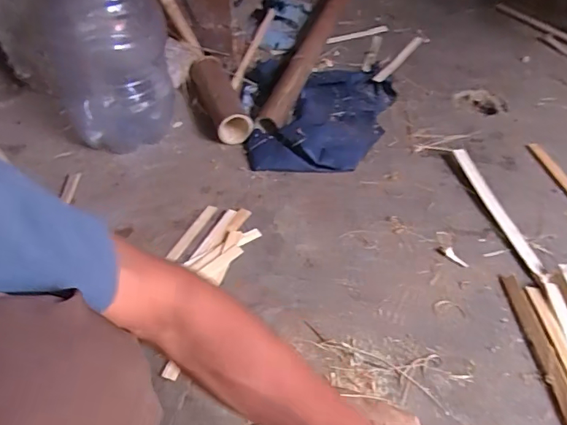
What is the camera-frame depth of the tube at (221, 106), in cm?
118.8
